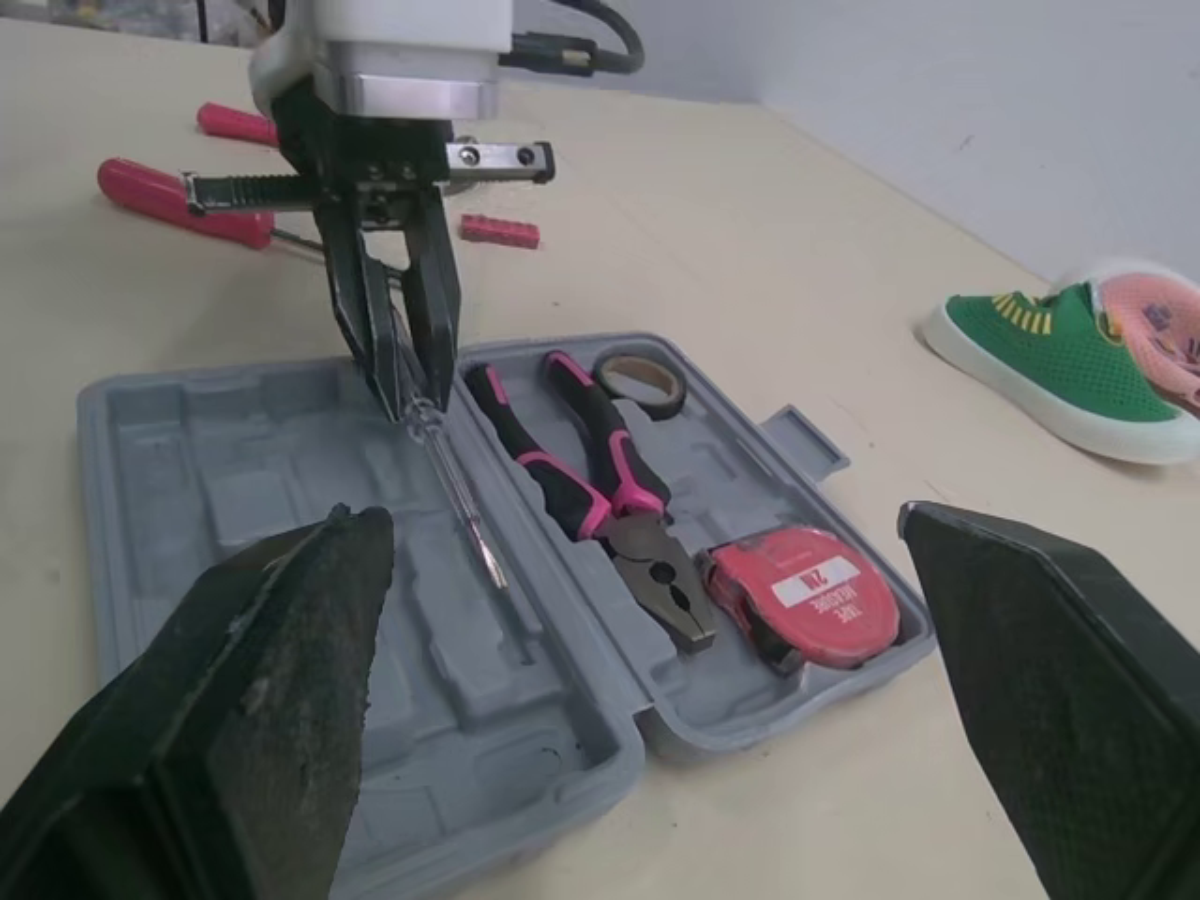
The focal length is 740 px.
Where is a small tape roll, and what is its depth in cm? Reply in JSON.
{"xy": [644, 370], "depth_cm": 35.4}
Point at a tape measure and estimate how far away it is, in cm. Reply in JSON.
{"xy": [810, 600], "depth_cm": 24.6}
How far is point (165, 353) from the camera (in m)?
0.297
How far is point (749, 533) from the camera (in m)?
0.278
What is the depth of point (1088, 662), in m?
0.064
